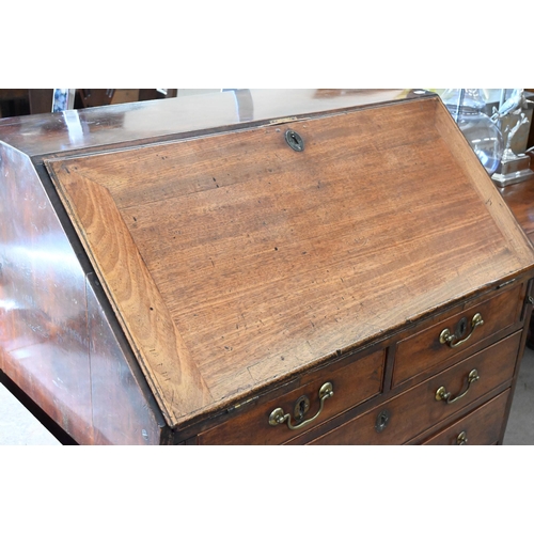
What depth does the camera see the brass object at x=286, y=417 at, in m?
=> 1.41 metres
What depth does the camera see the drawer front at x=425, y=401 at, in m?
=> 1.67 metres
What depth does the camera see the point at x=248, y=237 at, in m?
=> 1.43 metres
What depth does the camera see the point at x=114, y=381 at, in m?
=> 1.31 metres
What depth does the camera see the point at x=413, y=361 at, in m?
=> 1.59 metres
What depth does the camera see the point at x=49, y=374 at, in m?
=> 1.47 metres
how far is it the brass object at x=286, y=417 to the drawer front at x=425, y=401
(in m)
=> 0.35 metres
